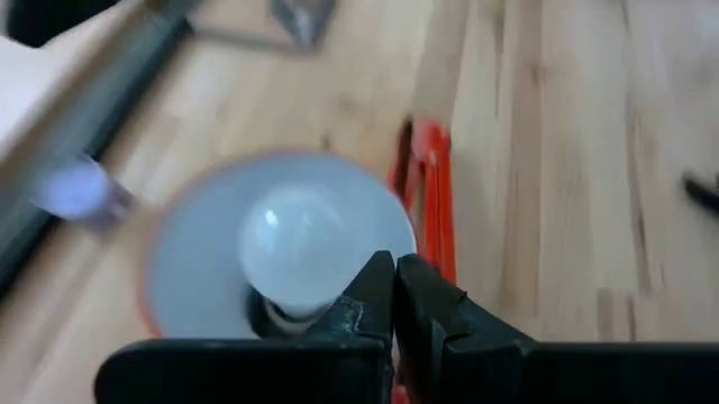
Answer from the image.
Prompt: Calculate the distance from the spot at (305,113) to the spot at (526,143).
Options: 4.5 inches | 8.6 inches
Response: 8.6 inches

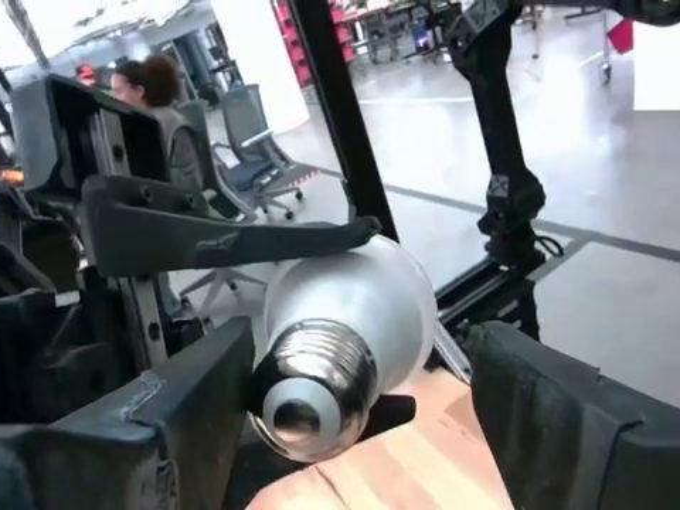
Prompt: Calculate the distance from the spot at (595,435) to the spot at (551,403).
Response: 0.4 inches

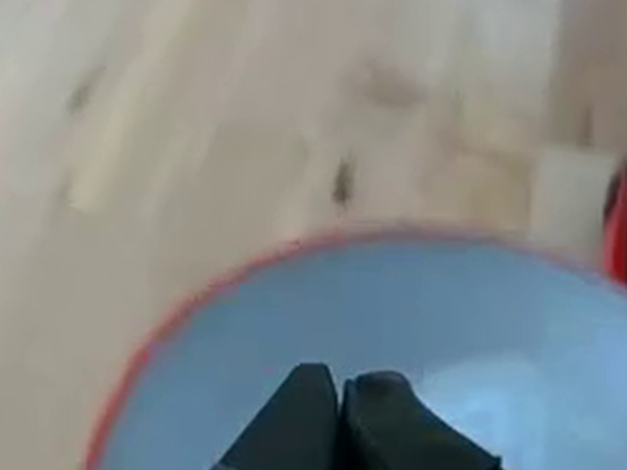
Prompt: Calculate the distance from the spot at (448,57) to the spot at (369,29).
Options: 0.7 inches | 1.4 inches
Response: 1.4 inches

